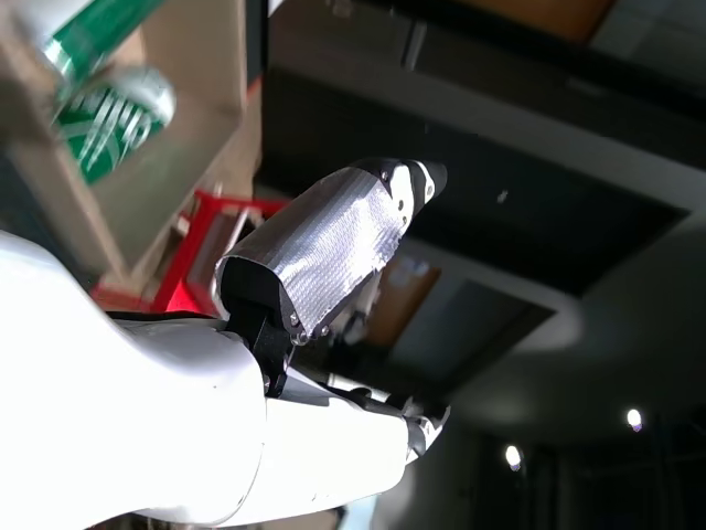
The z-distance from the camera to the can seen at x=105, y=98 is 29.4cm.
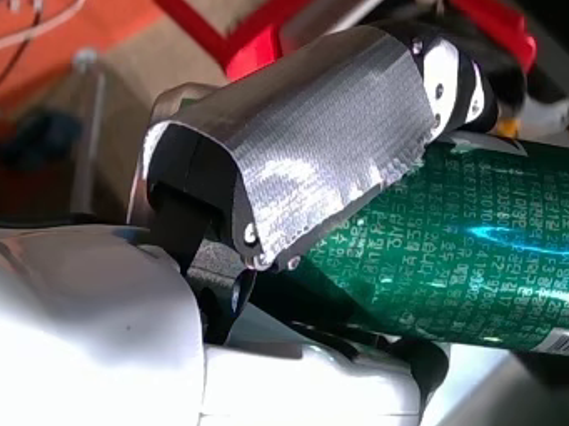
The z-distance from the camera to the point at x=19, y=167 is 160.4cm.
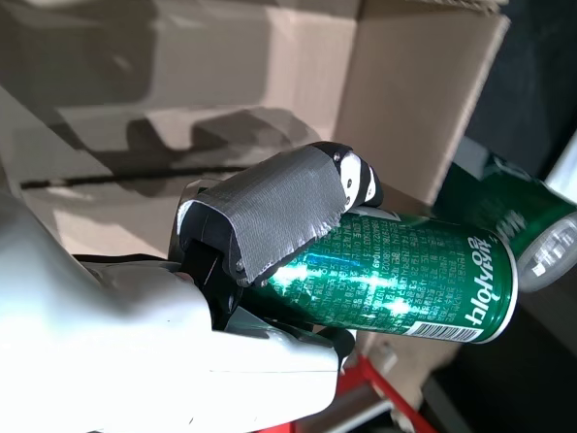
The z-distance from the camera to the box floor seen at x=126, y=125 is 19.4cm.
